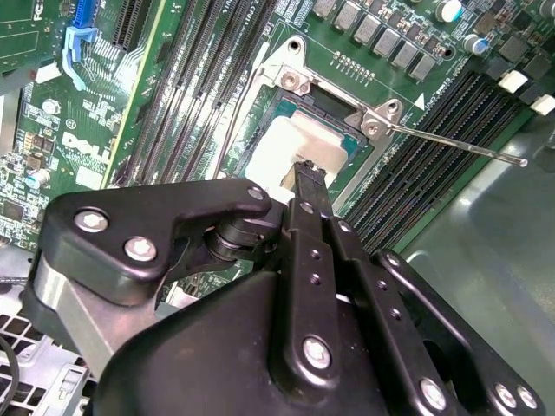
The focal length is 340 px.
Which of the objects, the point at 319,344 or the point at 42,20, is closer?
the point at 319,344

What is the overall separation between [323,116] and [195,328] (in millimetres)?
128

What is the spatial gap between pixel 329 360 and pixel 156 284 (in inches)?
1.45

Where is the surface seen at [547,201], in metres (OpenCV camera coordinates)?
(0.121, -0.002, 0.151)

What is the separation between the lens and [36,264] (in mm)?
73

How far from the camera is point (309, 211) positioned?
4.80 inches

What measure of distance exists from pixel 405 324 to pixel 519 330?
0.283 feet

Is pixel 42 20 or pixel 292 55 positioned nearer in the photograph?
pixel 42 20

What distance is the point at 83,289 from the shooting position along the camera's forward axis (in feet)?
0.222

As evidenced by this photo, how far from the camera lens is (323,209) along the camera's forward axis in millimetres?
132

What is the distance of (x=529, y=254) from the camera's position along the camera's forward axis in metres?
0.147

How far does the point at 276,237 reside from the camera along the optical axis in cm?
11.5

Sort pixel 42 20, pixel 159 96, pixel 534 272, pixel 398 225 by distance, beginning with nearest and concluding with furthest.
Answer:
pixel 42 20, pixel 534 272, pixel 159 96, pixel 398 225

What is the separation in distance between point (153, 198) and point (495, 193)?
0.172m

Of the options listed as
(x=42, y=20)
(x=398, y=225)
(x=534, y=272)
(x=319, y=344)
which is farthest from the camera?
(x=398, y=225)

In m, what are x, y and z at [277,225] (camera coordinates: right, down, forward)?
(0.000, 0.007, 0.116)

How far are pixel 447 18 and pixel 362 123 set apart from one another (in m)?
0.054

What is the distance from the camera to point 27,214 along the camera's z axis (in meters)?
0.206

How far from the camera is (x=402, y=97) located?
6.49 inches

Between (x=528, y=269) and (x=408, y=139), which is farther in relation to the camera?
(x=408, y=139)

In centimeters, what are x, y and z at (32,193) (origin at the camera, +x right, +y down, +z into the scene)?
(-14.3, -0.7, 19.8)

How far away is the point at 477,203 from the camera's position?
0.185 m

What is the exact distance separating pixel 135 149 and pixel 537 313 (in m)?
0.193
